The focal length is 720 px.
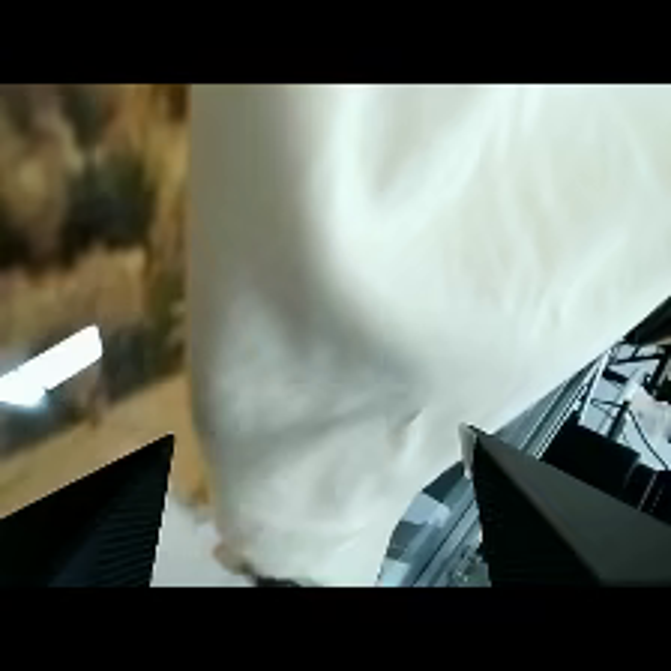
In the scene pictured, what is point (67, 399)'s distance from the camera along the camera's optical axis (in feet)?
0.477

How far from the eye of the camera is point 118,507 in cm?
9.7

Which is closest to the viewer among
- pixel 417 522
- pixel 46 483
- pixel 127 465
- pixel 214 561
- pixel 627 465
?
pixel 127 465

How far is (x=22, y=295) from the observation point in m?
0.125

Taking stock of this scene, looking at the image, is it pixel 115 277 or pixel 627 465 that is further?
pixel 627 465

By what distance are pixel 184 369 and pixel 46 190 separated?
0.063 meters

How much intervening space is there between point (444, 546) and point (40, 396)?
422 millimetres

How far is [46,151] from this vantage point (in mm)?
116

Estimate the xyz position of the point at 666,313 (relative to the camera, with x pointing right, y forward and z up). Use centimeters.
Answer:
(35.5, 72.1, 3.4)

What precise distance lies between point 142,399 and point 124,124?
0.211ft

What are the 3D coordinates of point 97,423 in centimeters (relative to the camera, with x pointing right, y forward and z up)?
(-4.6, 15.6, -1.7)

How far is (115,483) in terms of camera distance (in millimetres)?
102

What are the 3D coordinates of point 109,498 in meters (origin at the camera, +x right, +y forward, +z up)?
(-0.027, 0.097, -0.021)

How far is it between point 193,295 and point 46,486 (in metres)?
0.052

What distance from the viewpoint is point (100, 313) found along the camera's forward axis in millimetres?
142

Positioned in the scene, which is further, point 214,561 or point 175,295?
point 214,561

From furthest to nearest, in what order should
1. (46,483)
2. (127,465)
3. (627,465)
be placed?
(627,465) → (46,483) → (127,465)

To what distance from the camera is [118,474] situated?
104mm

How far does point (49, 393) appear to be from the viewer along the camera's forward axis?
0.141 meters

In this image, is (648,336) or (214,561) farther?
(648,336)

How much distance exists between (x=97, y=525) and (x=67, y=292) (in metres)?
0.057

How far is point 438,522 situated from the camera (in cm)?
46.2

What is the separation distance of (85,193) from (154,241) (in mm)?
21
